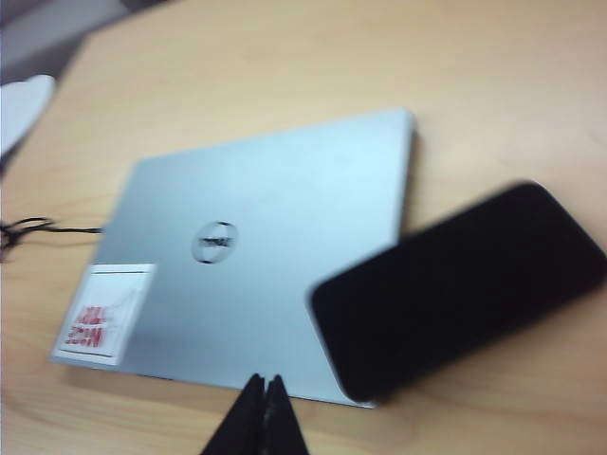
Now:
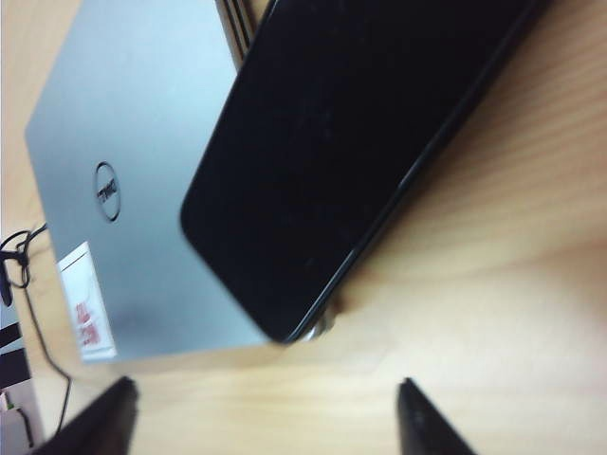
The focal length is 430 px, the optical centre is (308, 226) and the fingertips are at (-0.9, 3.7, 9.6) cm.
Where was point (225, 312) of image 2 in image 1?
[297, 366]
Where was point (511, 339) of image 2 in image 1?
out of view
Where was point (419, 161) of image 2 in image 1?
[492, 332]
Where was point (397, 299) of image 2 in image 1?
[433, 408]
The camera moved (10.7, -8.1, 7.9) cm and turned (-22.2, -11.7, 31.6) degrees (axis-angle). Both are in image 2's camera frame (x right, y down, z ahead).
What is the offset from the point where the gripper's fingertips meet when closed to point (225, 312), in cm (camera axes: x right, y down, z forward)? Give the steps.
Same point in image 1: (297, 366)
Lens distortion: small
Without the rotation = (297, 366) rotated by (22.2, 11.7, -31.6) degrees = (410, 165)
Parallax in x = 410 - 225 = 185 px
Pixels from centre = 410 - 308 = 102 px
Depth = (focal length * move right - pixels from centre * move ahead) / parallax = (430 * 10.7 - 102 * 7.9) / 185 = (4601 - 805.8) / 185 = 3795.2 / 185 = 20.5 cm
Right of the camera = (x - centre x) * depth / focal length = (225 - 308) * 20.5 / 430 = -4.0 cm
Down from the camera = (y - centre y) * depth / focal length = (312 - 226) * 20.5 / 430 = 4.1 cm
From the fingertips = (right, down, depth) - fingertips = (-4.0, 4.1, 20.5) - (-0.9, 3.7, 9.6) = (-3.1, 0.4, 10.9) cm
Would closing now pinch that exact spot? no
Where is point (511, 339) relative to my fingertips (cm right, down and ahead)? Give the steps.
Same point in image 1: out of view, so can't triangulate
Depth ≈ 13.3 cm
Right of the camera = (x - centre x) * depth / focal length = (511 - 308) * 13.3 / 430 = 6.3 cm
Down from the camera = (y - centre y) * depth / focal length = (339 - 226) * 13.3 / 430 = 3.5 cm
From the fingertips = (right, down, depth) - fingertips = (6.3, 3.5, 13.3) - (-0.9, 3.7, 9.6) = (7.2, -0.2, 3.7) cm
Would closing now pinch that exact spot? no
